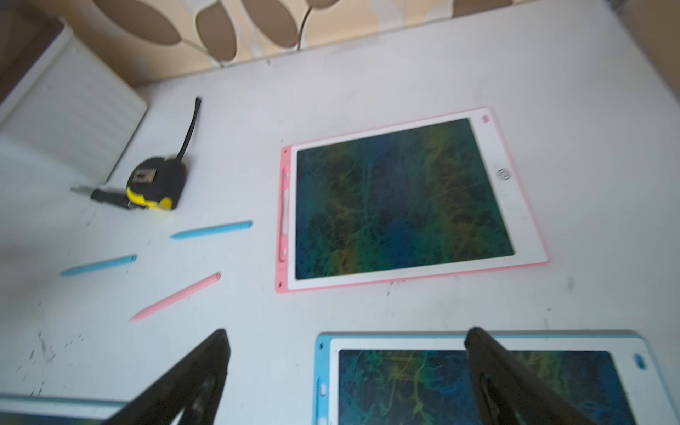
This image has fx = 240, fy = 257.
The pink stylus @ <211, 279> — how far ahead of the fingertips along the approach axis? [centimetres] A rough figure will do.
approx. 16 cm

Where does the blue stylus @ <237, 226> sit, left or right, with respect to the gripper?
left

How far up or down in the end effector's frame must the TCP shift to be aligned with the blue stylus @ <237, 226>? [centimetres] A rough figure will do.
down by 7 cm

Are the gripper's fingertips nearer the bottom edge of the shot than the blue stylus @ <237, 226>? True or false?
true

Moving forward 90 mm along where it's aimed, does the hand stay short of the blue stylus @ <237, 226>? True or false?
true

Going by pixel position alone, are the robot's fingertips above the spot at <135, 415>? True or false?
true

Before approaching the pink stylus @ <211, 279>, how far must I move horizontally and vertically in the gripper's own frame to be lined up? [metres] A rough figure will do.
left by 0.16 m; down by 0.11 m

